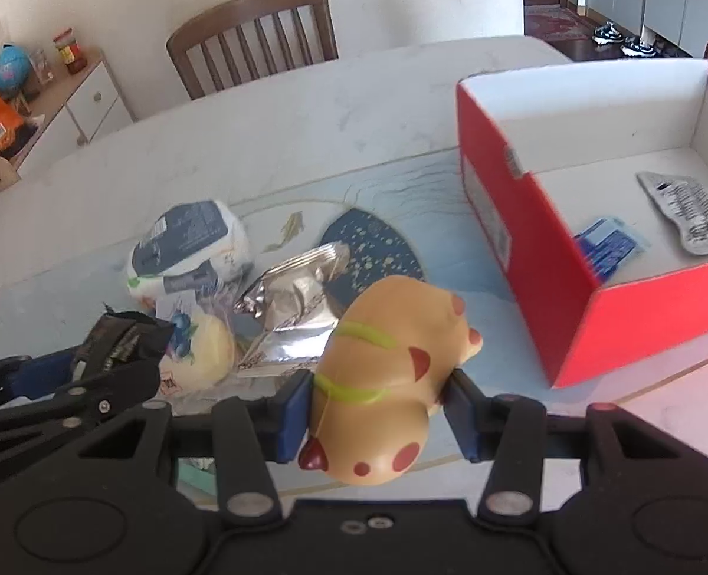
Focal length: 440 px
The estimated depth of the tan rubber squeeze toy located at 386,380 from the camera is 0.118 m.
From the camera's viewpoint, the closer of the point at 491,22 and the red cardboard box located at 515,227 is the red cardboard box located at 515,227.
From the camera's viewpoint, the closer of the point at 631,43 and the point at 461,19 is the point at 461,19.
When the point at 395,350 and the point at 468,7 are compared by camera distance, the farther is the point at 468,7.
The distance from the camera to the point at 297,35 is 1.093 m.
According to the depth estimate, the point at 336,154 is 0.452 m from the camera.
